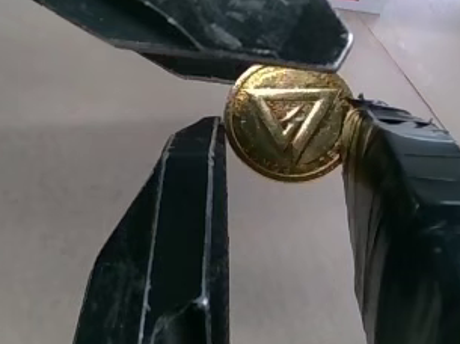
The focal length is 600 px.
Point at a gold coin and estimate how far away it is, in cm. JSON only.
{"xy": [284, 112], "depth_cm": 8.6}
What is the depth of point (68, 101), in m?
0.208
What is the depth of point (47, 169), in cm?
18.4
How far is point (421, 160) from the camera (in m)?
0.073
